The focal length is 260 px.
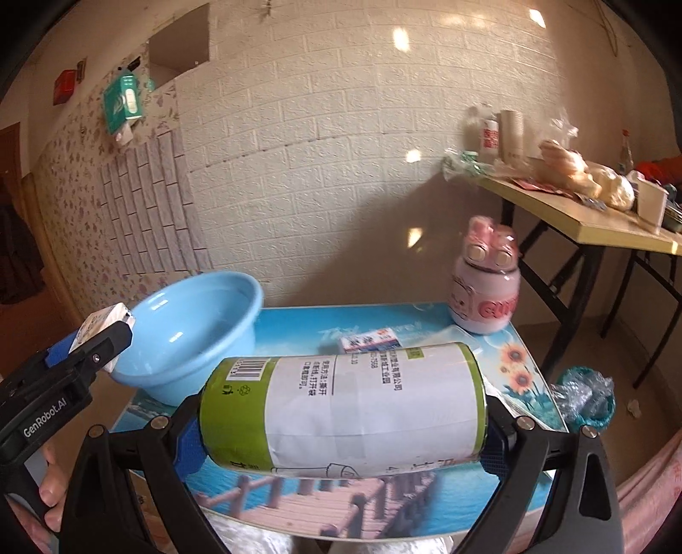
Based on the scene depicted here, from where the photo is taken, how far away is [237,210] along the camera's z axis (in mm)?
830

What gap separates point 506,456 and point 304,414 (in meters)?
0.07

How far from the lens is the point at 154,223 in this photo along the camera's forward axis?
87.0 cm

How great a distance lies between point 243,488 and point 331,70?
3.047ft

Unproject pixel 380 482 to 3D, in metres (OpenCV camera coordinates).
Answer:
(0.035, 0.174, 0.191)

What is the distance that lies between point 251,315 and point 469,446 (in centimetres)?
26.1

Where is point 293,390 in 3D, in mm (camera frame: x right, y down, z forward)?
(-16, 32, 80)

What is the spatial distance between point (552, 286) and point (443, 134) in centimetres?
53.1

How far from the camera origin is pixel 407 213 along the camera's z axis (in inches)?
31.20

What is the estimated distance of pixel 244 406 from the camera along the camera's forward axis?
0.08 meters

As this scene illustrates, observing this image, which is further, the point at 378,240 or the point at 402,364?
the point at 378,240

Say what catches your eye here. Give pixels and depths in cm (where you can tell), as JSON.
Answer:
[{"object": "small white box", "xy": [371, 341], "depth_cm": 33.2}, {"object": "basin", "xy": [192, 324], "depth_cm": 40.4}, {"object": "teal bag", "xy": [583, 396]}, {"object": "pink bear bottle", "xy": [486, 293], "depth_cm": 30.9}, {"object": "yellow side table", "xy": [596, 213]}]

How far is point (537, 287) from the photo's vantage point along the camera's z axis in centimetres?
51.0

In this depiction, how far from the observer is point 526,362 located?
28.4 centimetres

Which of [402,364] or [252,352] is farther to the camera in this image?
[252,352]

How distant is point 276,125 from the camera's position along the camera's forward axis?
26.27 inches

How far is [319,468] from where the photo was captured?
71 millimetres
